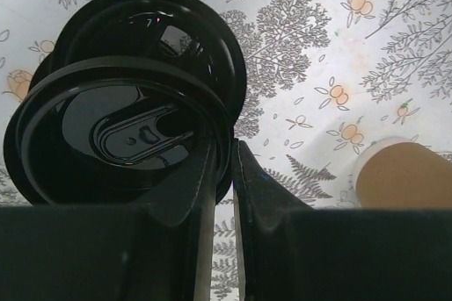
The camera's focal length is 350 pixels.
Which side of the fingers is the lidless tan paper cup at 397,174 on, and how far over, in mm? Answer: right: 115 mm
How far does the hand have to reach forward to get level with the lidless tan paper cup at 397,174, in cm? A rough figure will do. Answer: 3 cm
